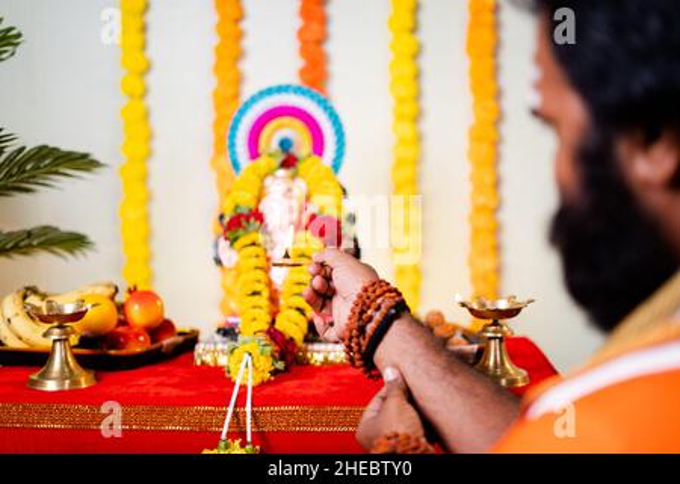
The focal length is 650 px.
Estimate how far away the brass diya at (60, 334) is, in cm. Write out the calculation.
Opposite edges: (50, 299), (50, 392)
Actual span ≈ 27.5 cm
Apparent span = 392 − 299 = 93 px
Depth = focal length × actual span ÷ apparent span = 650 × 27.5 ÷ 93 = 192.2 cm
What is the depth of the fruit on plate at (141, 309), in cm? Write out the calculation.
Opposite edges: (144, 289), (144, 329)
Actual span ≈ 14.6 cm
Apparent span = 329 − 289 = 40 px
Depth = focal length × actual span ÷ apparent span = 650 × 14.6 ÷ 40 = 237.2 cm
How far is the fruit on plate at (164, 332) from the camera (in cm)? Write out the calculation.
Opposite edges: (150, 335), (174, 325)
Actual span ≈ 10.0 cm
Apparent span = √((174 − 150)² + (335 − 325)²) = 26 px
Depth = focal length × actual span ÷ apparent span = 650 × 10.0 ÷ 26 = 250.0 cm
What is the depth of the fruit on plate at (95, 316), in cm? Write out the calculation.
Opposite edges: (74, 324), (117, 324)
Actual span ≈ 14.5 cm
Apparent span = 117 − 74 = 43 px
Depth = focal length × actual span ÷ apparent span = 650 × 14.5 ÷ 43 = 219.2 cm
